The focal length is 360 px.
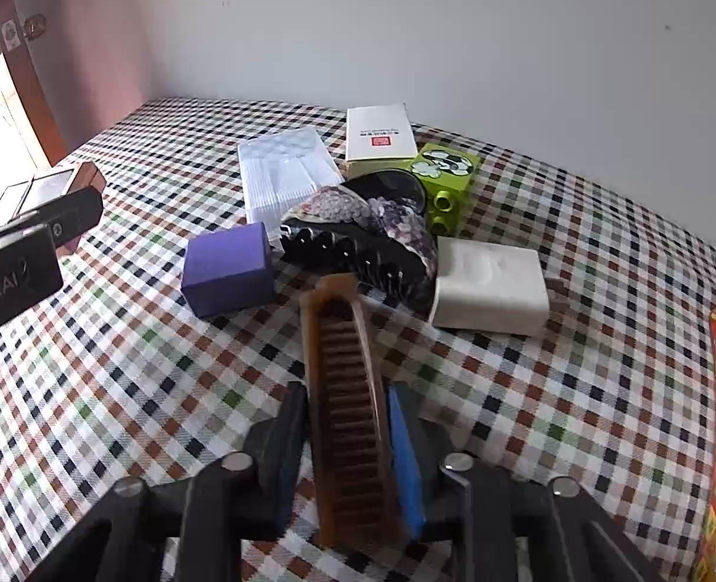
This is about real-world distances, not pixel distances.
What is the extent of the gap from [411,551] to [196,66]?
467 millimetres

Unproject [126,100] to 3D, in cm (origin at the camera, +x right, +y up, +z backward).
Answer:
(-36.8, 31.0, -43.8)

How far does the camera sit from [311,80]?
28.9cm

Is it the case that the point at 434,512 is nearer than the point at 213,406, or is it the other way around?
the point at 434,512

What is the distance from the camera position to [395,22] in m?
0.215

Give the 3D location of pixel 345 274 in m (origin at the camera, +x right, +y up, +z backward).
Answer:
(-0.005, 0.007, -0.143)

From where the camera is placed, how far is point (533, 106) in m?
0.211

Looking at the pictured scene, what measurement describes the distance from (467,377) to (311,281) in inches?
3.18

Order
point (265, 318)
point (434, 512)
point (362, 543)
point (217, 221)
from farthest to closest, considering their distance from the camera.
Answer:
point (217, 221) > point (265, 318) > point (362, 543) > point (434, 512)

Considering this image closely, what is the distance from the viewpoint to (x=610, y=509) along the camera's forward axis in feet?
0.304

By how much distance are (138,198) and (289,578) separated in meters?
0.255

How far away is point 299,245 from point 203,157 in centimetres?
16.1

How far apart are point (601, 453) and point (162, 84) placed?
561 millimetres

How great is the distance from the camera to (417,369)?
0.137 meters

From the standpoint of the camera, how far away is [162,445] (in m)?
0.116

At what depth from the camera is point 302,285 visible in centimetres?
16.5

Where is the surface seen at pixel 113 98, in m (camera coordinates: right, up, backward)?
(-0.409, 0.331, -0.449)

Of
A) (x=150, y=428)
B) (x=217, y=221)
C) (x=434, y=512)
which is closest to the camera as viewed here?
(x=434, y=512)

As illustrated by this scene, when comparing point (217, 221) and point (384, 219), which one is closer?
point (384, 219)

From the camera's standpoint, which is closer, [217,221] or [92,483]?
[92,483]

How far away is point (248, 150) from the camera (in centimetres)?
21.0

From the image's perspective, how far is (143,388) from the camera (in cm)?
13.2

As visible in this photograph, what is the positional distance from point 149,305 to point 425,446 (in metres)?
0.148
